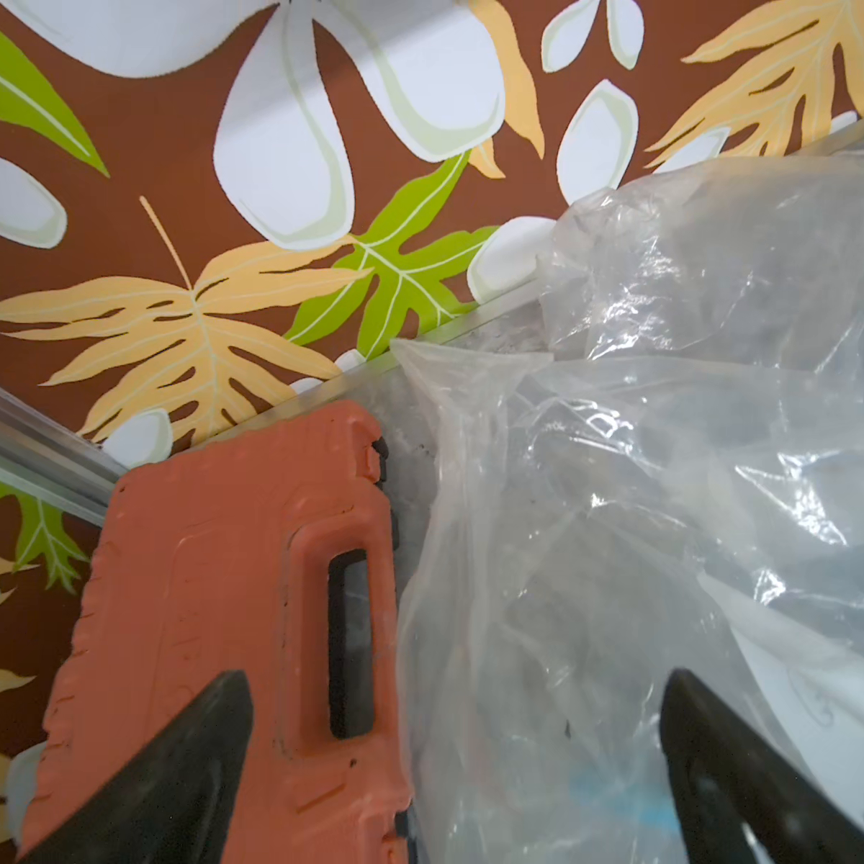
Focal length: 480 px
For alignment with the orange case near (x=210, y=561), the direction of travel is left.
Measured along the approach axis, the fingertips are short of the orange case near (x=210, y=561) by 153 millimeters.
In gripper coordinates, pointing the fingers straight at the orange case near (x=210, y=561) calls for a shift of 137 millimeters left and 101 millimeters down.
